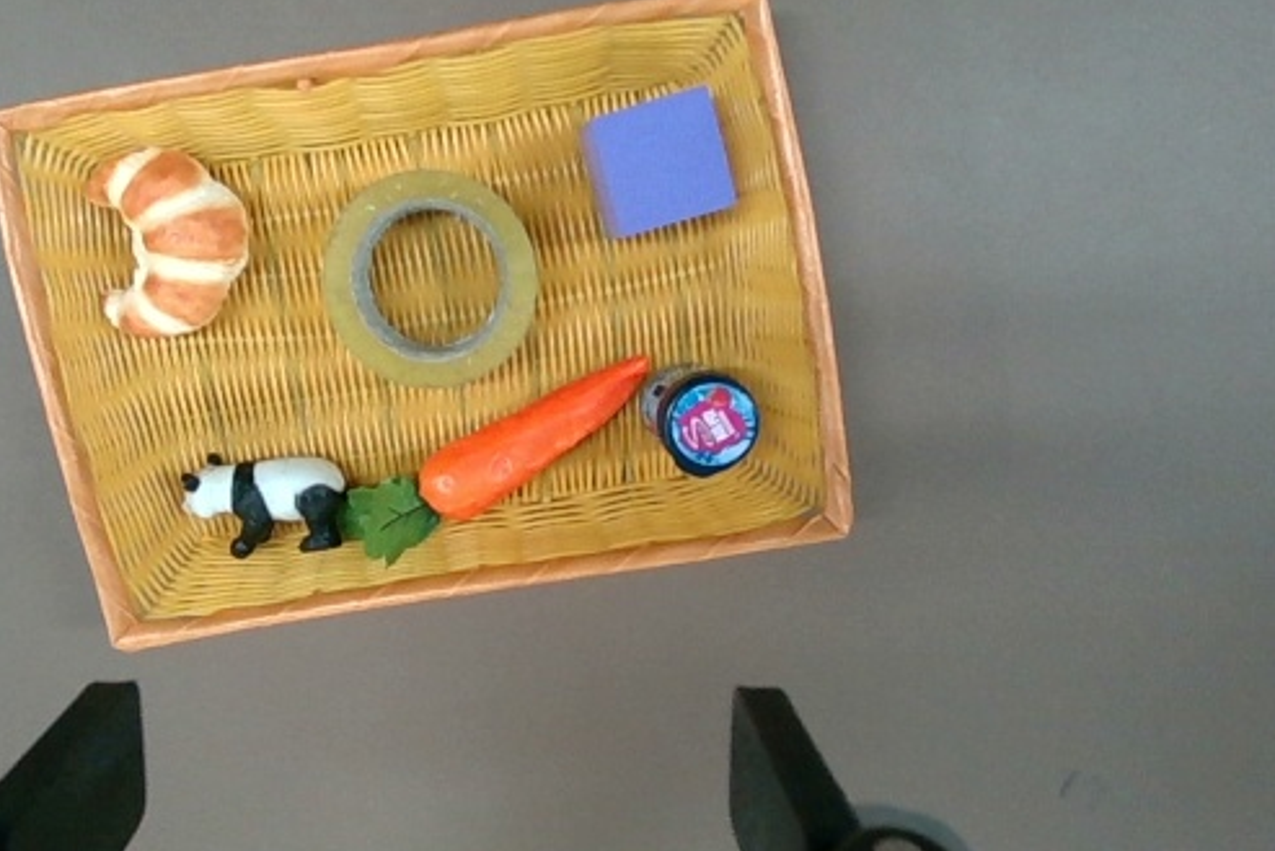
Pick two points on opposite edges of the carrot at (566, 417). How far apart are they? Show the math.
Real span: about 13.8 cm
Edges: (427, 500), (647, 369)
Span in the image = sqrt((647 - 427)^2 + (500 - 369)^2) = 256 px
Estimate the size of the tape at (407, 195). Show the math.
Real span: about 10.9 cm
Edges: (430, 172), (430, 386)
Span in the image = 386 - 172 = 214 px
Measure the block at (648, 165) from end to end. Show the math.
Real span: about 6.5 cm
Edges: (593, 181), (723, 144)
Span in the image = sqrt((723 - 593)^2 + (181 - 144)^2) = 135 px
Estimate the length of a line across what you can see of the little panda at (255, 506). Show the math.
Real span: about 8.6 cm
Edges: (184, 505), (339, 509)
Span in the image = sqrt((339 - 184)^2 + (509 - 505)^2) = 155 px
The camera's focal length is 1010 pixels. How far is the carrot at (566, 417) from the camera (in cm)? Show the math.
Distance = focal length * real span / span in the image = 1010 * 13.8 / 256 = 54.4 cm
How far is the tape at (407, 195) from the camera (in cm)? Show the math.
Distance = focal length * real span / span in the image = 1010 * 10.9 / 214 = 51.4 cm
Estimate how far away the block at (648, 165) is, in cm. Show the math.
Distance = focal length * real span / span in the image = 1010 * 6.5 / 135 = 48.6 cm
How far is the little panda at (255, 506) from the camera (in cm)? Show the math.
Distance = focal length * real span / span in the image = 1010 * 8.6 / 155 = 56.0 cm
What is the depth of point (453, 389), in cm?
56.8
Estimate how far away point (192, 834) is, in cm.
60.3
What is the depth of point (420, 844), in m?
0.604
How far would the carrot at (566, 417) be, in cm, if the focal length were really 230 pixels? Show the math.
Distance = focal length * real span / span in the image = 230 * 13.8 / 256 = 12.4 cm
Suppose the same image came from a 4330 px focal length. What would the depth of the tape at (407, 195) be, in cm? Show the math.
Distance = focal length * real span / span in the image = 4330 * 10.9 / 214 = 220.5 cm
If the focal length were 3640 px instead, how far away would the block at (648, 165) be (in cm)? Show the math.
Distance = focal length * real span / span in the image = 3640 * 6.5 / 135 = 175.3 cm
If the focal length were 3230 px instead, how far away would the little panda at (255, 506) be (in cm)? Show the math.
Distance = focal length * real span / span in the image = 3230 * 8.6 / 155 = 179.2 cm
